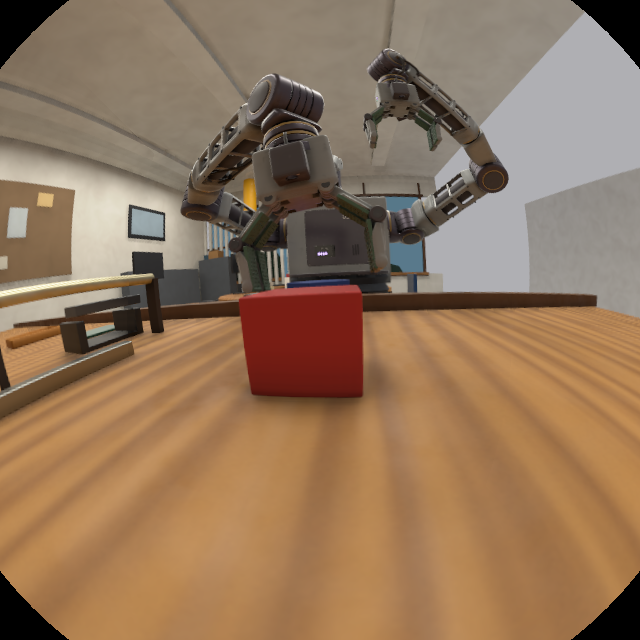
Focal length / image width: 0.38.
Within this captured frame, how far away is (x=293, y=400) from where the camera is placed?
0.591 feet

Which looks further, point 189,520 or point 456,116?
point 456,116

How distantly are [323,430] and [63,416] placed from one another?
9.06 inches

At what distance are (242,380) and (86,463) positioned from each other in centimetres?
15.7

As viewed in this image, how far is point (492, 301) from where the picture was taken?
51.9cm

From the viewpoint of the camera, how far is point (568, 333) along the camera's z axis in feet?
0.843

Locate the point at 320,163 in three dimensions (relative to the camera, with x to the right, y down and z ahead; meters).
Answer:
(0.000, -0.148, 0.199)

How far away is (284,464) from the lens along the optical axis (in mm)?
111

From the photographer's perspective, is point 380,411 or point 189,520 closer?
point 189,520

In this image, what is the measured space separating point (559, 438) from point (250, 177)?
5.493m

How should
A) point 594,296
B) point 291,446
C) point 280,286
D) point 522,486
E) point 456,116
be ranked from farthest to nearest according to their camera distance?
point 280,286 → point 594,296 → point 456,116 → point 291,446 → point 522,486

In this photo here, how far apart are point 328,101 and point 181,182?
3415 millimetres

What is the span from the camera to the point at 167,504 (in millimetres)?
74

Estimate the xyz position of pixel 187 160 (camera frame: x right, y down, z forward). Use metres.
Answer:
(-2.228, -2.682, 3.090)

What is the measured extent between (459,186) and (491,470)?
752mm

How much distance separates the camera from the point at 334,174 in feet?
0.655

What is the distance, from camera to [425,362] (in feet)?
0.771

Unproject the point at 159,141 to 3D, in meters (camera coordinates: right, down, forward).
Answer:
(-2.273, -2.528, 2.286)

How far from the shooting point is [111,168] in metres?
2.357

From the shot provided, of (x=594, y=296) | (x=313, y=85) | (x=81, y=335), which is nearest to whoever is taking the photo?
(x=81, y=335)

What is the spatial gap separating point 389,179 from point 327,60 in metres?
3.572

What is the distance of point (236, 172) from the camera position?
1.202ft
